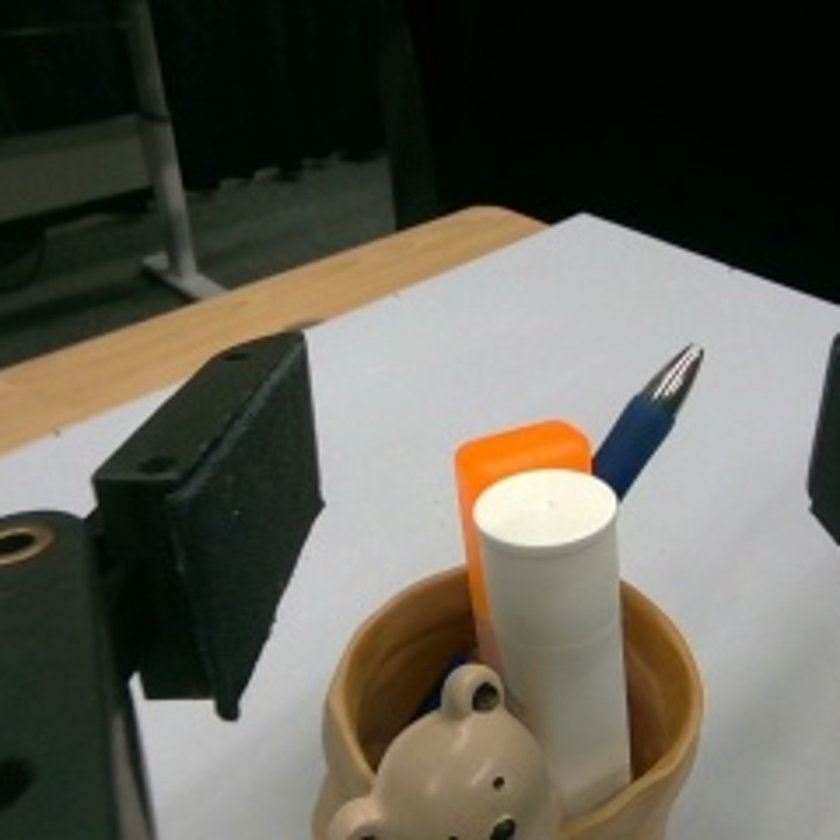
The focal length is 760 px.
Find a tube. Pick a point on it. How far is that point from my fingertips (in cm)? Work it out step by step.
Where the fingertips would meet: at (543, 387), depth ~ 10.8 cm
Tube: at (558, 631), depth ~ 12.7 cm
Ahead = object depth - fingertip depth = 12.7 - 10.8 = 1.9 cm
Right of the fingertips ~ 0.3 cm
Down from the fingertips ~ 4.0 cm
Straight-line distance = sqrt(ahead**2 + right**2 + down**2) = sqrt(1.9**2 + 0.3**2 + 4.0**2) = 4.4 cm
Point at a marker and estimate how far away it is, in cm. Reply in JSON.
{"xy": [512, 460], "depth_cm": 14.6}
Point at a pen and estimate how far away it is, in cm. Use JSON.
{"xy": [656, 411], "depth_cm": 16.9}
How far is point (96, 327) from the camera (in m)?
1.615
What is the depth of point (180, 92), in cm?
206.6
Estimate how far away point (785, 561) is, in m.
0.298
